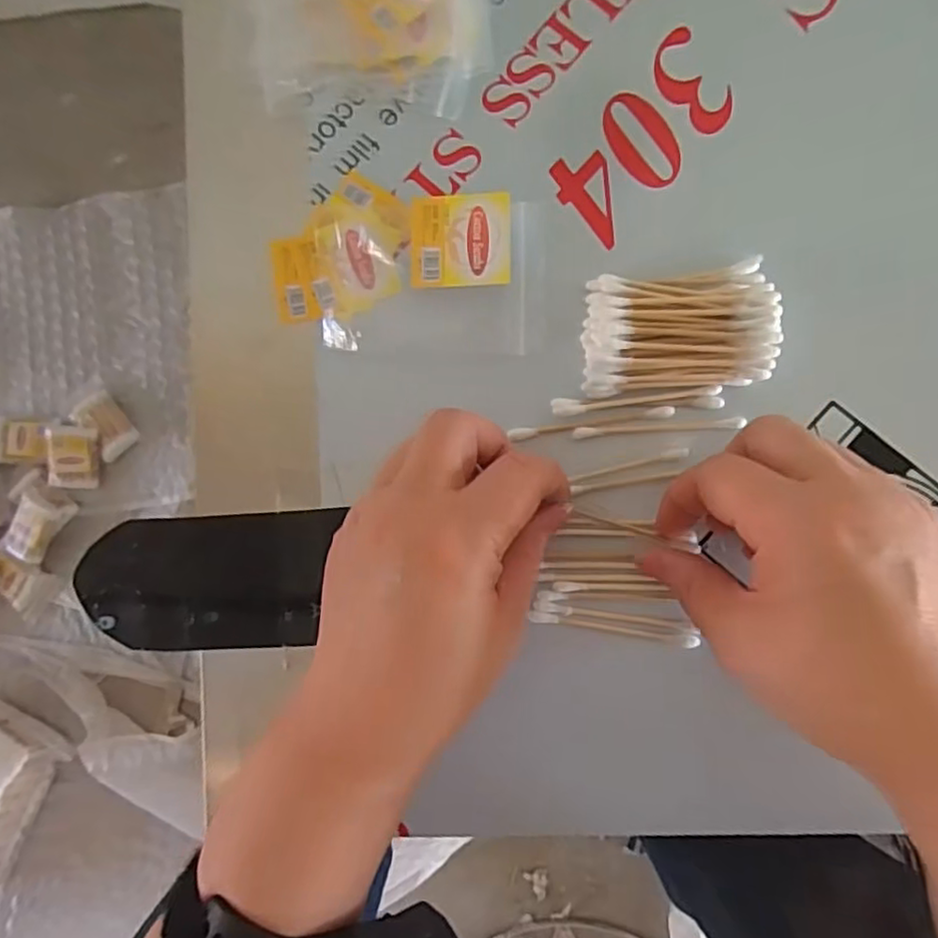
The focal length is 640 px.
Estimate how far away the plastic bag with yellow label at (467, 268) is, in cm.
28.2
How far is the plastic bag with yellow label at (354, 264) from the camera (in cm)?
29.0
